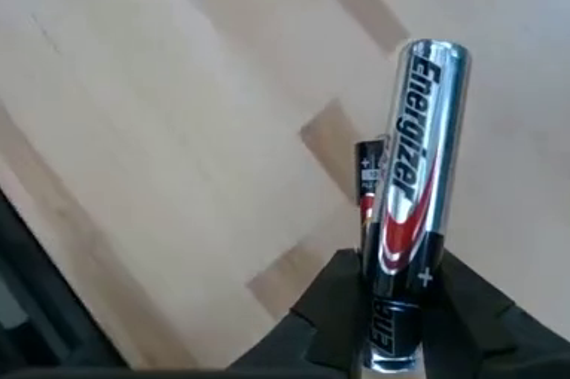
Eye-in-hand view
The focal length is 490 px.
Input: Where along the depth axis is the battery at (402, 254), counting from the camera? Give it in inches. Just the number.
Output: 3.5
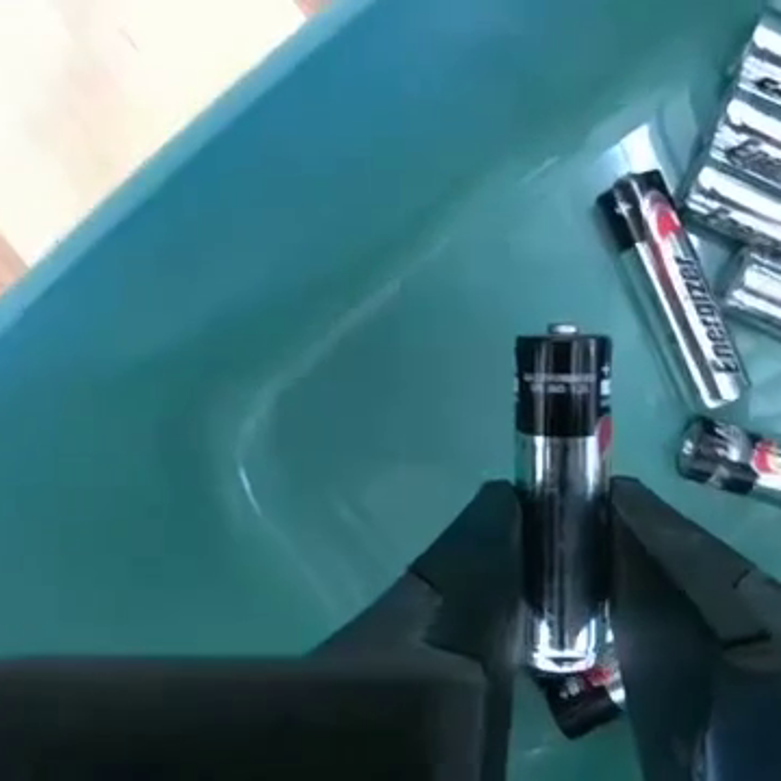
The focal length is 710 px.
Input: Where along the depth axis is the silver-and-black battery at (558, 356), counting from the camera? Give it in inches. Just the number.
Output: 3.7
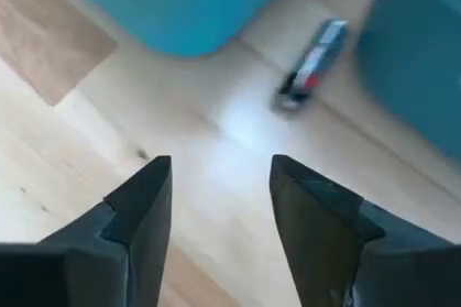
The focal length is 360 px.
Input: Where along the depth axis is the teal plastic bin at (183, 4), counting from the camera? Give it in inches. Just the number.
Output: 4.6
